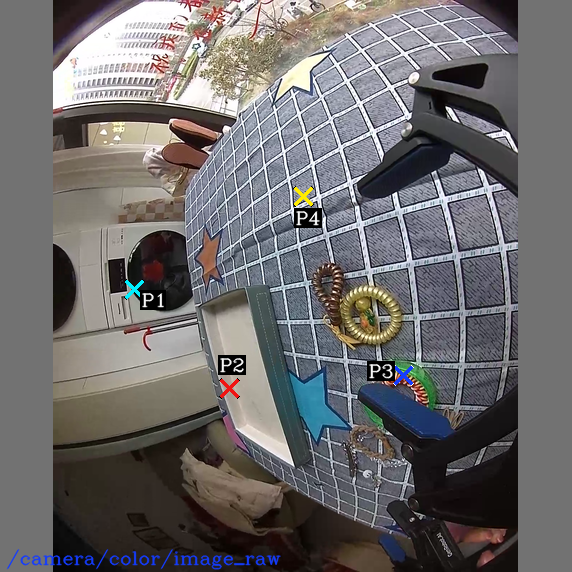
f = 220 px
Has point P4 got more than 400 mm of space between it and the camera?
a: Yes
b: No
b
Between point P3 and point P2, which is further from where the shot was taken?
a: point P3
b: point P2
b
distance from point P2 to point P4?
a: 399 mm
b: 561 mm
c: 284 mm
a
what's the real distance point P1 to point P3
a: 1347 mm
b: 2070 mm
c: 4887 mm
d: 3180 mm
a
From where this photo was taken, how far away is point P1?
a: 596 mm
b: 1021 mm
b
